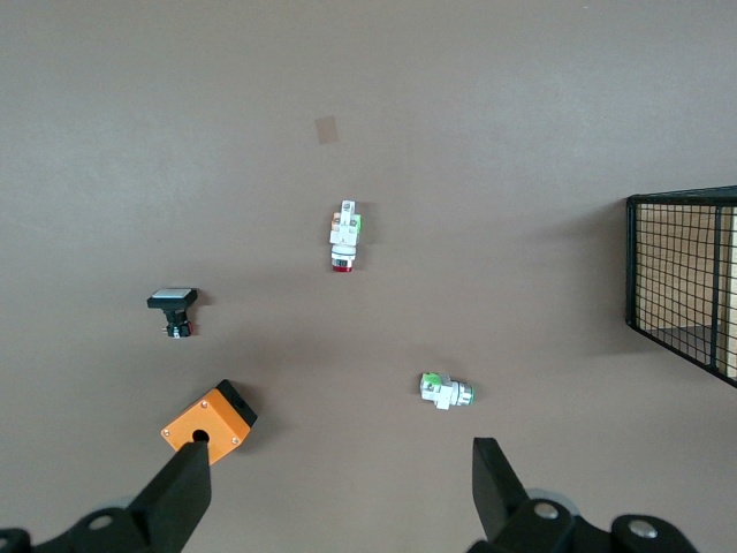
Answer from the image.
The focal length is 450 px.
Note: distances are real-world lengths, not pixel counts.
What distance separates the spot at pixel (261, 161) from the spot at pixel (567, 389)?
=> 47.6 centimeters
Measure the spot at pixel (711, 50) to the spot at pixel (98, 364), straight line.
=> 83.5 centimeters
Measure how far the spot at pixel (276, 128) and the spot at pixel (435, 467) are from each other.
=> 48.2 centimeters
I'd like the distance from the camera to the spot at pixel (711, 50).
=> 48.1 centimeters
